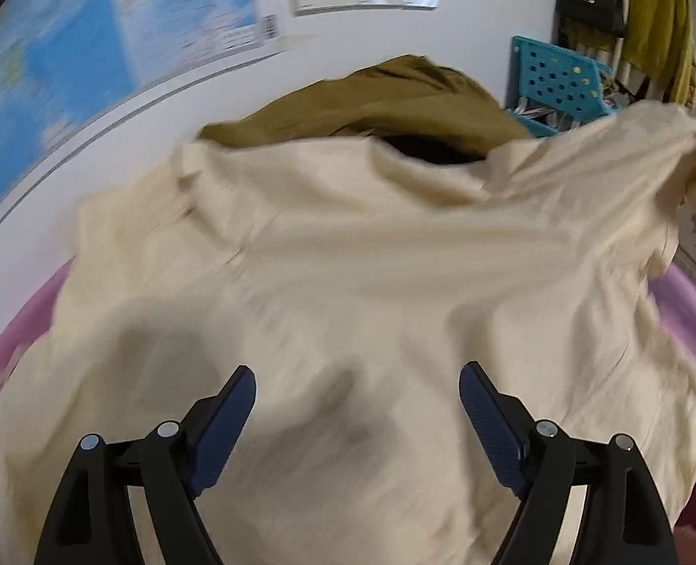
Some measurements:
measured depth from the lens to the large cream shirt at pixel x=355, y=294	20 centimetres
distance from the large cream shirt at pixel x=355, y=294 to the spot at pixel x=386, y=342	4 centimetres
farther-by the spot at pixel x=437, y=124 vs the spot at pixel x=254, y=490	11 centimetres
